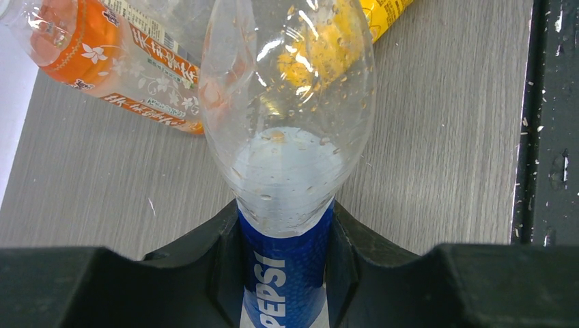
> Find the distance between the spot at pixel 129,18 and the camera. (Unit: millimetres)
Looking through the camera, the spot at pixel 129,18 is about 278 millimeters away.
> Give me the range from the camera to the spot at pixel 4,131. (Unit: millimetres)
The image puts the spot at pixel 4,131 at a depth of 499 millimeters.
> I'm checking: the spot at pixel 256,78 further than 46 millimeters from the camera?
Yep.
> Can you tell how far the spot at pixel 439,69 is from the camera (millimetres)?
The spot at pixel 439,69 lies at roughly 270 millimeters from the camera.
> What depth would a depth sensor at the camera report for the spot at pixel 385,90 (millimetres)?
The estimated depth of the spot at pixel 385,90 from the camera is 285 millimeters.
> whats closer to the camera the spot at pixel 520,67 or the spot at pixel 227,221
Of the two, the spot at pixel 520,67 and the spot at pixel 227,221, the one nearest the camera is the spot at pixel 227,221.
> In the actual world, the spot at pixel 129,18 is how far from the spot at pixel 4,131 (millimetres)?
The 3D distance between the spot at pixel 129,18 and the spot at pixel 4,131 comes to 410 millimeters.
